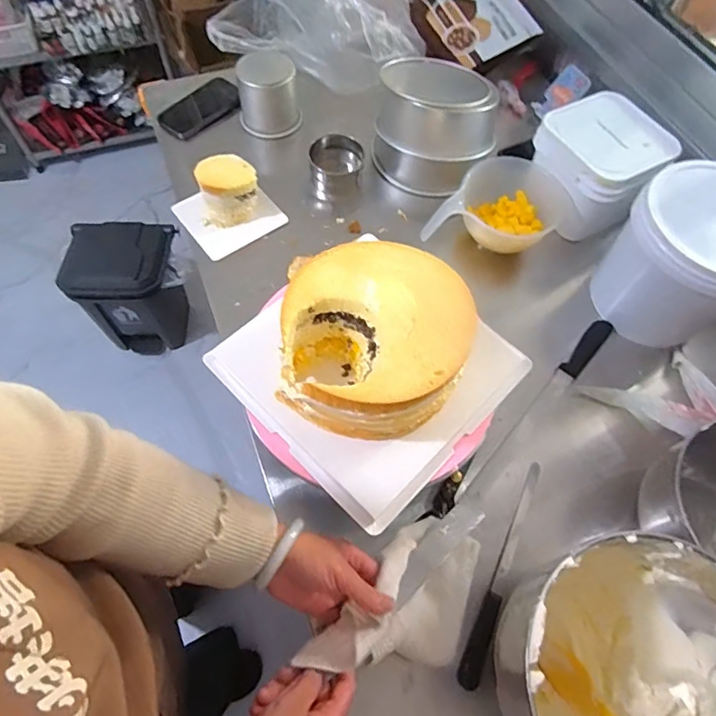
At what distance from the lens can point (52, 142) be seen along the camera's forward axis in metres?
1.70

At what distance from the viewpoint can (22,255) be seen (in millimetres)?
1691

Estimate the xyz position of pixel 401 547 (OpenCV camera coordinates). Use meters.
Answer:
(0.046, 0.199, 0.543)

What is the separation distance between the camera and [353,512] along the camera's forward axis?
0.50 meters

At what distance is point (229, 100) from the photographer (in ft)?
3.19

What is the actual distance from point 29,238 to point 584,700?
6.331 ft

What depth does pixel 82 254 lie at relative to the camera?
126.1cm

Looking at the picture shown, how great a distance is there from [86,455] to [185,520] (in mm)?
99

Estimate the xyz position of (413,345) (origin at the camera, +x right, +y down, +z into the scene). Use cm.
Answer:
(5.3, -1.2, 48.4)

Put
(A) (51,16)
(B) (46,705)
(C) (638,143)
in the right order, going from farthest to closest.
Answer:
(A) (51,16), (C) (638,143), (B) (46,705)

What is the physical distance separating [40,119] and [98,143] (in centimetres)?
17.3

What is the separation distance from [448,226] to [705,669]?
0.68 metres

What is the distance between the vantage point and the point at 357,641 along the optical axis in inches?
18.83

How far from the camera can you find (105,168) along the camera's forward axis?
69.26 inches

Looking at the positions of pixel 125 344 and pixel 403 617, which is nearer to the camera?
pixel 403 617

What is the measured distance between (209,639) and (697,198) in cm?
123.8

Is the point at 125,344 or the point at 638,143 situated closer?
the point at 638,143

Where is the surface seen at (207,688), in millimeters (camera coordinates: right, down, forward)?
(-309, 682, 1077)

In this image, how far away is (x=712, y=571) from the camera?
0.44 m

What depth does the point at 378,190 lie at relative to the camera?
0.94 m

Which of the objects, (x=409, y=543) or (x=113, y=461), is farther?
(x=409, y=543)

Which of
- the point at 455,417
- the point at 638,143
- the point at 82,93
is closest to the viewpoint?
the point at 455,417

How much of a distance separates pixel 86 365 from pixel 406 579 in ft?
4.34
